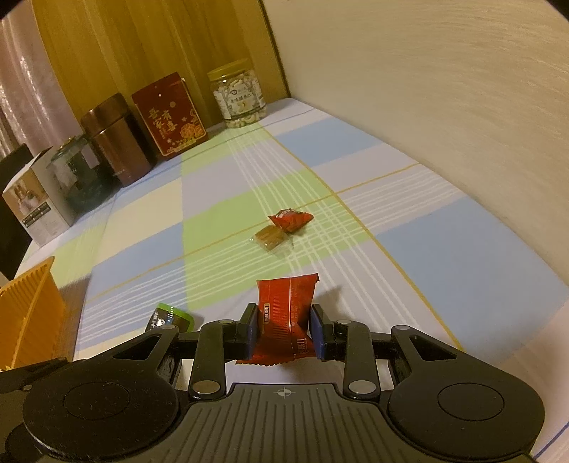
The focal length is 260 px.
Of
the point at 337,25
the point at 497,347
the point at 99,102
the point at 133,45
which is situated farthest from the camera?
the point at 99,102

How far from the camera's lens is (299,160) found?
348 mm

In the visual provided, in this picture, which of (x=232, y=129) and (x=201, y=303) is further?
(x=232, y=129)

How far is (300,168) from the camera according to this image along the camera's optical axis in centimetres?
33.3

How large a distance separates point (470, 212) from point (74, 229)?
2.224 ft

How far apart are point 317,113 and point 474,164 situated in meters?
0.335

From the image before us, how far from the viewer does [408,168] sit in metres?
0.274

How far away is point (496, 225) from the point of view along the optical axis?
0.609 ft

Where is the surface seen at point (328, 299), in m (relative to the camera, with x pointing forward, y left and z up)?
(0.193, -0.034, -0.039)

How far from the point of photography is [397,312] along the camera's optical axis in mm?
169

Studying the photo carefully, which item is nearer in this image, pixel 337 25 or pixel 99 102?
pixel 337 25

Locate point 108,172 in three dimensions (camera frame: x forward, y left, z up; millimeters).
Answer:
(488, 390, 167)

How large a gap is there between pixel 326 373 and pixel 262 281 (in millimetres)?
73

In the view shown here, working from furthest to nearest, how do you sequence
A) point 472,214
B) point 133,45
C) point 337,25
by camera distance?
point 133,45 > point 337,25 > point 472,214

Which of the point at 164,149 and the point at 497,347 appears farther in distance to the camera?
the point at 164,149

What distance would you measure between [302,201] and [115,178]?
18.65 inches

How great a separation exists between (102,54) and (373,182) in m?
0.619

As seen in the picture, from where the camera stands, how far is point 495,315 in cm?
13.8

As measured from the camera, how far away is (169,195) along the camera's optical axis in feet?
1.284

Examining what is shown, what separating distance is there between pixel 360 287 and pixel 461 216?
123 millimetres

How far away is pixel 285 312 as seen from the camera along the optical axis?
5.19 inches

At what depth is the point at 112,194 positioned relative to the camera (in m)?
0.504

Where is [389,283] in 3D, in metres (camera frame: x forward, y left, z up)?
(0.186, -0.080, -0.027)
